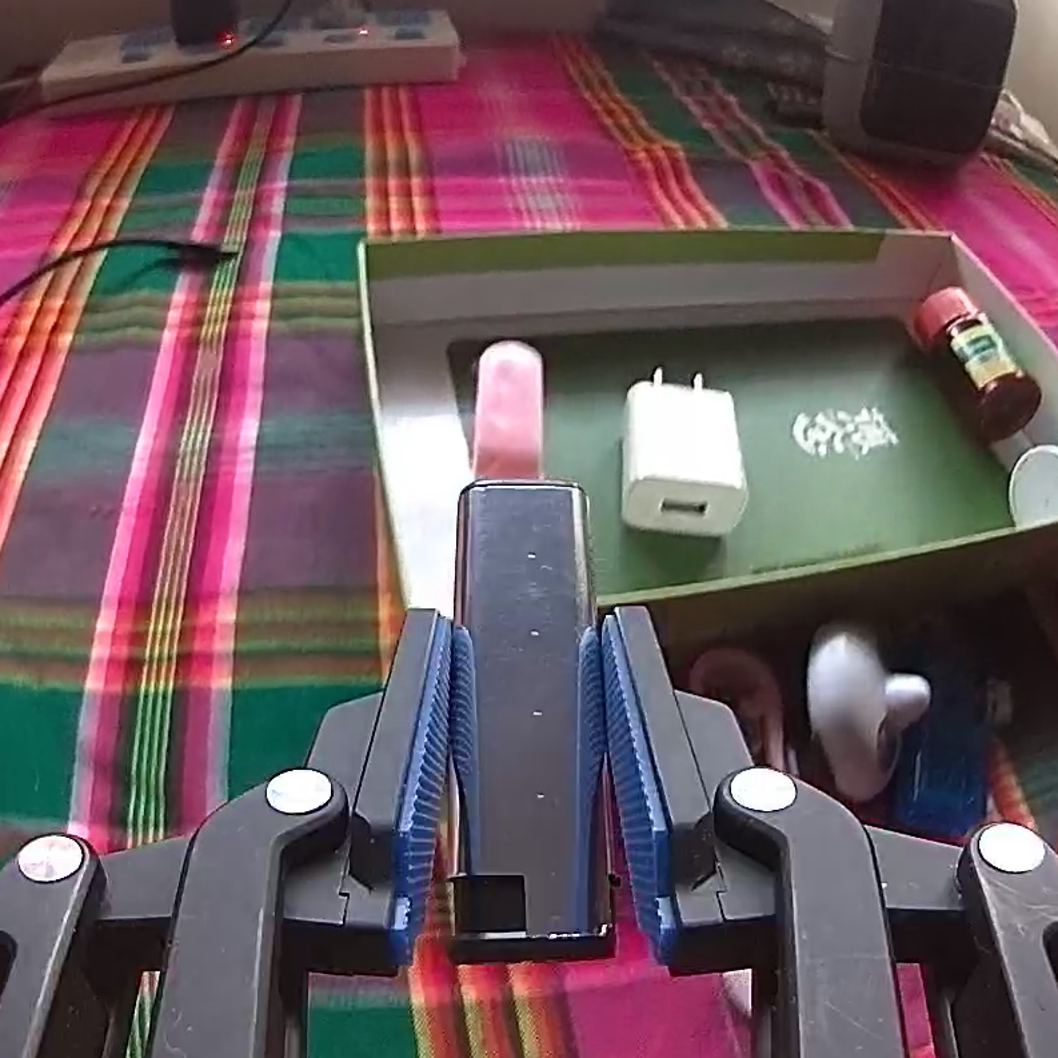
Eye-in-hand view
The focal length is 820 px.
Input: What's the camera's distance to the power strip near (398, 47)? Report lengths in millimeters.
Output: 439 millimeters
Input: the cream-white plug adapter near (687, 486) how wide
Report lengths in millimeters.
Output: 33 millimeters
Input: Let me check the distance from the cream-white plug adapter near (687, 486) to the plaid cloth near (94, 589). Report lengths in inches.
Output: 6.4 inches
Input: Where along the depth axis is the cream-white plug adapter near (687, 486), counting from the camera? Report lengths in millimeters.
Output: 214 millimeters
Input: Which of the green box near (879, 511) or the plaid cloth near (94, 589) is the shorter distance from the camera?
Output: the plaid cloth
